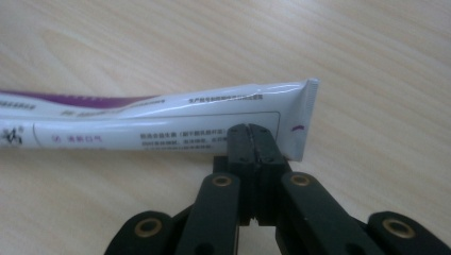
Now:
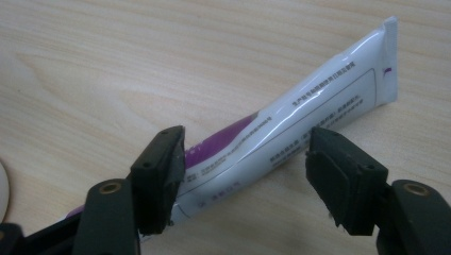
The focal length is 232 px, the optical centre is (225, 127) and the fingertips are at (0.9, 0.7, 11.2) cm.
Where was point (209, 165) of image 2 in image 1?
[90, 112]
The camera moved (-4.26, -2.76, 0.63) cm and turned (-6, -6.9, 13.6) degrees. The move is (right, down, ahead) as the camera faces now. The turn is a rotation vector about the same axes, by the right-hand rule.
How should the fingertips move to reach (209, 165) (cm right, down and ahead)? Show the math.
Same point in image 1: (90, 112)
Lens distortion: small
With the camera's turn undone = (90, 112) rotated by (6, 6.9, -13.6) degrees = (122, 117)
Disparity in x = 122 - 209 = -87 px
Pixels from centre = 122 - 225 = -103 px
Depth = (focal length * move right - pixels from centre * move ahead) / disparity = (232 * (-4.26) - (-103) * 0.63) / (-87) = (-988.32 - (-64.89)) / (-87) = -923.43 / (-87) = 10.6 cm
Right of the camera = (x - centre x) * depth / focal length = (209 - 225) * 10.6 / 232 = -0.7 cm
Down from the camera = (y - centre y) * depth / focal length = (165 - 127) * 10.6 / 232 = 1.7 cm
Offset = (right, down, depth) - fingertips = (-0.7, 1.7, 10.6) - (0.9, 0.7, 11.2) = (-1.6, 1.0, -0.6) cm
Is that point where the fingertips would close? yes
